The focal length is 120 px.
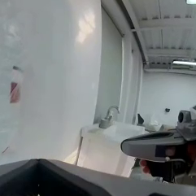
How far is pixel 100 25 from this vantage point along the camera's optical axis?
53.05 inches

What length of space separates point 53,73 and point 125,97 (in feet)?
7.43

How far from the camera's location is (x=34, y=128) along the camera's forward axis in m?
0.62

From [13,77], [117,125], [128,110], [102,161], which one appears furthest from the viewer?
[128,110]

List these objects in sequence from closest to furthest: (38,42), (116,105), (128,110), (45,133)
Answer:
(38,42)
(45,133)
(116,105)
(128,110)

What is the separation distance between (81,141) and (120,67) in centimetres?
201.1

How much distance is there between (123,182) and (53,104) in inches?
29.02

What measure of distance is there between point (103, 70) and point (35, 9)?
1.31m

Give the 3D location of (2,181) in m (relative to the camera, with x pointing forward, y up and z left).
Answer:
(0.049, -0.053, 0.051)

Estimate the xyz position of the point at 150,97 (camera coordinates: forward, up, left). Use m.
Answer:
(5.197, 0.035, -2.075)

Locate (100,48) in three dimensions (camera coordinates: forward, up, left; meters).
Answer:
(1.354, 0.530, -0.050)

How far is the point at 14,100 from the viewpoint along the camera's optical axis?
0.27 meters

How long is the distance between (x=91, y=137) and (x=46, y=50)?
2.690 ft

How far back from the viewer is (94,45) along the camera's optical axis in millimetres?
1224

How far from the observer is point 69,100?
906 mm

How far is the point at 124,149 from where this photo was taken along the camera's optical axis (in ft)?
0.75

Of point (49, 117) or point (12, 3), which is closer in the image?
point (12, 3)

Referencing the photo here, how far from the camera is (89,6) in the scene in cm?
111.3

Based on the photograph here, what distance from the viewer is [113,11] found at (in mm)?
2098

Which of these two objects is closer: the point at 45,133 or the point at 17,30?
the point at 17,30

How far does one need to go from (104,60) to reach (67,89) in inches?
44.39

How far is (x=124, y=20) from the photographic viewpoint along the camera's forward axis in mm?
2407

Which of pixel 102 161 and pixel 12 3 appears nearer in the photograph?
pixel 12 3
